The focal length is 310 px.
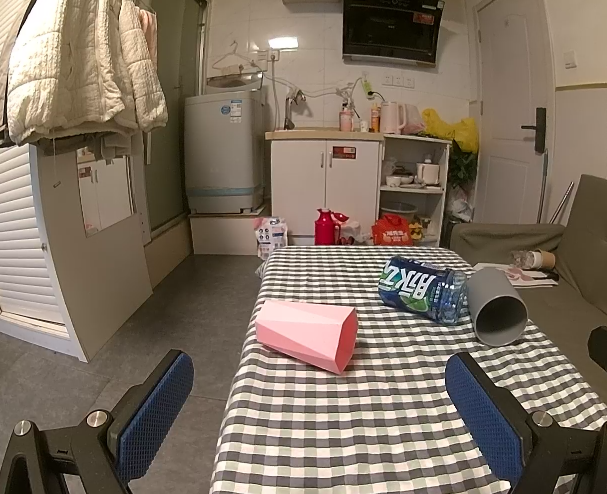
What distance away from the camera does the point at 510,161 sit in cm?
158.6

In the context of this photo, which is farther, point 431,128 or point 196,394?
point 431,128

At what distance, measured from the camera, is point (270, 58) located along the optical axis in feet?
6.929

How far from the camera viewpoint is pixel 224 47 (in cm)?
209.4

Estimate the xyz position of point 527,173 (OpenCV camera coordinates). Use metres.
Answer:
(1.291, -0.453, 1.400)

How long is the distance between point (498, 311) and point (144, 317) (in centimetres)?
142.2

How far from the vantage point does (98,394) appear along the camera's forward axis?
80.9cm

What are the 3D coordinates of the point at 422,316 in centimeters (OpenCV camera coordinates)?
(16.2, 9.4, 38.9)

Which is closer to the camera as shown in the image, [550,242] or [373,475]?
[373,475]

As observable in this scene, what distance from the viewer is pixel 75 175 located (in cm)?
90.4

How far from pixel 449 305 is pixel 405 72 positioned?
2.329 m

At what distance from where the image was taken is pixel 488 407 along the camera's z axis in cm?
6.8

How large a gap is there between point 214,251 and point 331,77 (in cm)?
158.0

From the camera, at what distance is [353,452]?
201mm

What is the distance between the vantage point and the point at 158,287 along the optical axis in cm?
160.4

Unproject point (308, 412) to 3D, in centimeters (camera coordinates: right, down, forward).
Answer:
(0.3, 14.7, 24.6)

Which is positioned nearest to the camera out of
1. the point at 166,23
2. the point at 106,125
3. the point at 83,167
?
the point at 106,125

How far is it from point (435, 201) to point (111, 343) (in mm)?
2244

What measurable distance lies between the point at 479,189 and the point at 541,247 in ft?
3.833

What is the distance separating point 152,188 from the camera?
5.254 feet

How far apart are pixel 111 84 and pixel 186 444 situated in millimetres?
1114

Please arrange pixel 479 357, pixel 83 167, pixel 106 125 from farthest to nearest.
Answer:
1. pixel 83 167
2. pixel 106 125
3. pixel 479 357
